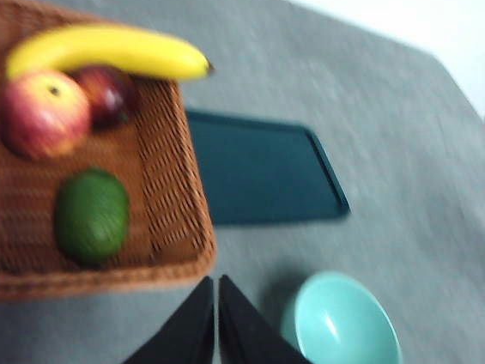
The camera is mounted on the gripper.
range to the teal bowl located at [336, 324] from gripper tips	328 mm
